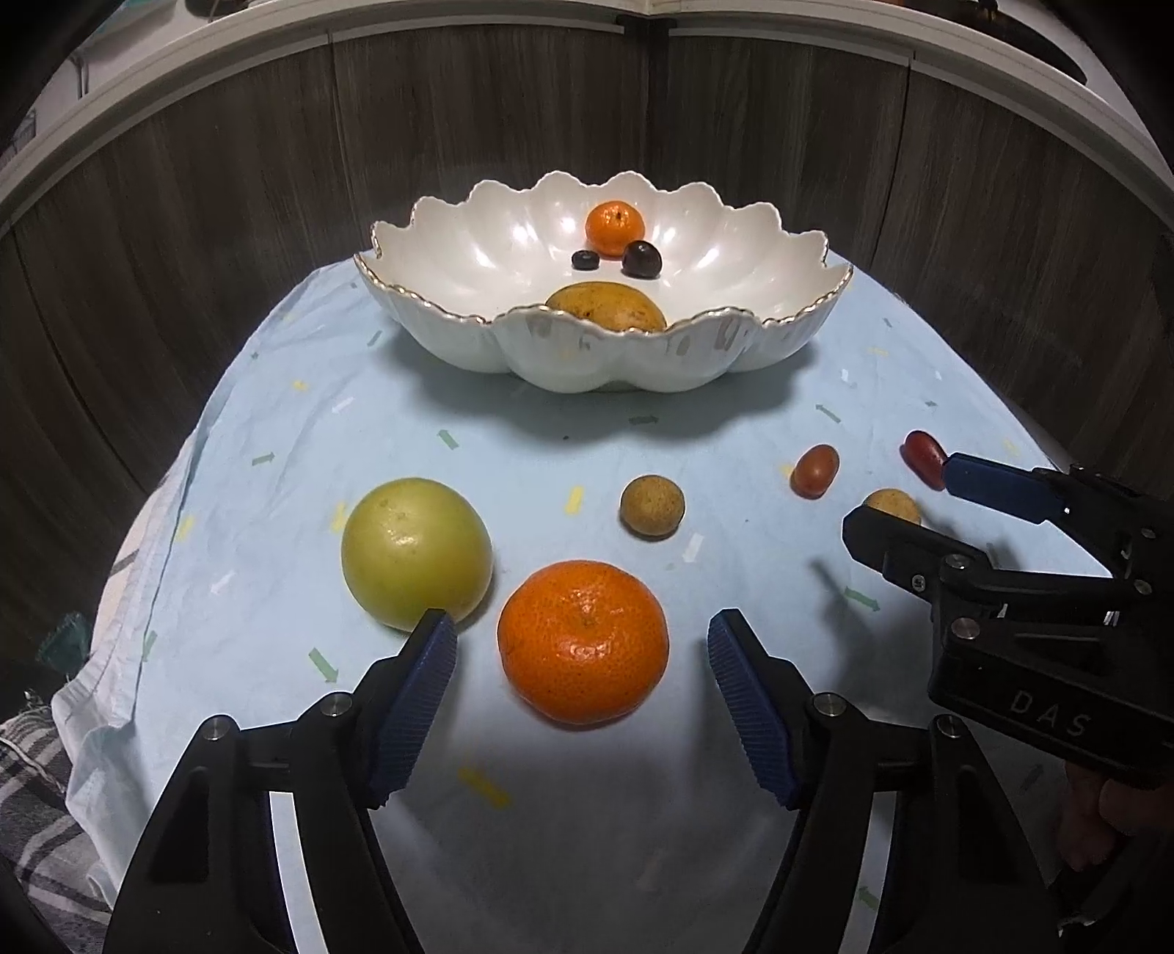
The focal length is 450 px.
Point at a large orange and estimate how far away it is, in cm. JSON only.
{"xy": [582, 649], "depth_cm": 10.2}
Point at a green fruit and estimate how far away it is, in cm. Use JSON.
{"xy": [416, 561], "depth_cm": 11.5}
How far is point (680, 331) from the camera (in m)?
0.14
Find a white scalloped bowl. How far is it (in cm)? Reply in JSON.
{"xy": [602, 352], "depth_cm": 15.5}
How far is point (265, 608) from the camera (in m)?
0.14
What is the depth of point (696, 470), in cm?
18.5
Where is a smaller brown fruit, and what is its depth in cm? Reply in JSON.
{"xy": [652, 505], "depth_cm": 15.4}
